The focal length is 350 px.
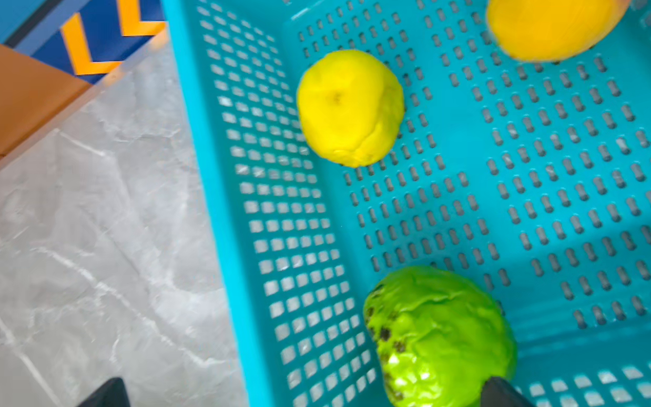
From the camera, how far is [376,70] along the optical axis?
205 millimetres

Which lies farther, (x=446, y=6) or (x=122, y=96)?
(x=122, y=96)

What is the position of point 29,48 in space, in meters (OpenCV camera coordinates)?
(-0.317, -0.155, 0.354)

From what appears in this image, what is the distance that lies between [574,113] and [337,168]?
5.85 inches

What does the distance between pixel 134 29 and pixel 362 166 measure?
31.2 cm

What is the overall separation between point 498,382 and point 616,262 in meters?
0.16

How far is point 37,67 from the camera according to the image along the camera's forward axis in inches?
14.94

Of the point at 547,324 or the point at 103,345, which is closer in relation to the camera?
the point at 547,324

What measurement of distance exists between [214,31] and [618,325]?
0.927ft

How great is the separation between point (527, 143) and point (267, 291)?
0.18 metres

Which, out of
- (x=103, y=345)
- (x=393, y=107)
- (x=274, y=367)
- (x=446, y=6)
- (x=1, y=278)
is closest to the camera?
(x=274, y=367)

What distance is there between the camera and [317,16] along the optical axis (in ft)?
0.94

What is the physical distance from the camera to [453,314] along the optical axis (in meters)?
0.18

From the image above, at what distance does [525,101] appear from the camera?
226mm

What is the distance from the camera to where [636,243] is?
201 mm

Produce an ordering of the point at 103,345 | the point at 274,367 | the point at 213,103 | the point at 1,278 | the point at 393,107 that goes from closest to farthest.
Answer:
the point at 274,367 → the point at 213,103 → the point at 393,107 → the point at 103,345 → the point at 1,278

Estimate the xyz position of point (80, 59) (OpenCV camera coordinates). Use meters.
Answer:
(-0.285, -0.157, 0.390)

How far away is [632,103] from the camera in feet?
0.68

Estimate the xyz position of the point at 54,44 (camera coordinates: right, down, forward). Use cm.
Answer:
(-29.4, -16.1, 36.2)

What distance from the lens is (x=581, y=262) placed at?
8.23 inches

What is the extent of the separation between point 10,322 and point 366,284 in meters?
0.45

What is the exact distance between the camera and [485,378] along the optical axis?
172 millimetres

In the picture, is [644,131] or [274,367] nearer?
[274,367]
